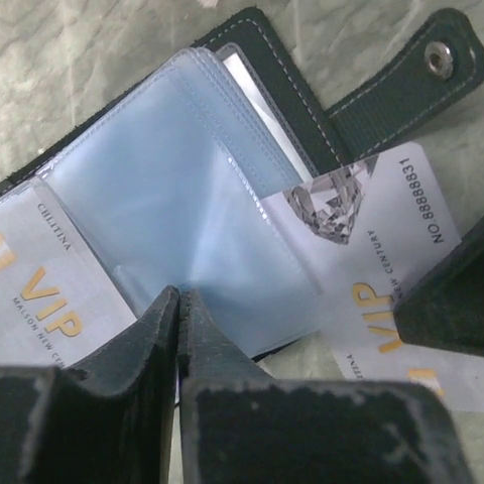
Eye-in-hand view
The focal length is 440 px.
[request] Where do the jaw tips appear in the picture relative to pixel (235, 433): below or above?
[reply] above
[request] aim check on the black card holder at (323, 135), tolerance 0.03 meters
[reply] no
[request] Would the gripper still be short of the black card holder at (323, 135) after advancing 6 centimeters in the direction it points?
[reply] no
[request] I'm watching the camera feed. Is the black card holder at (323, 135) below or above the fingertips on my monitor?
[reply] above
